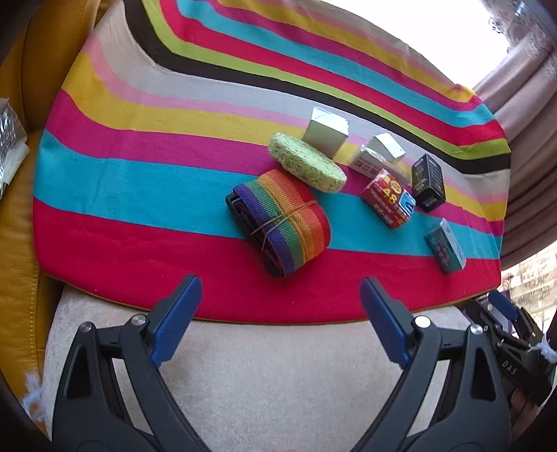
the rainbow-striped webbing roll at (281, 204) span - 0.075 m
more remote of the striped cloth at (171, 104) and the round green sponge at (300, 159) - the striped cloth
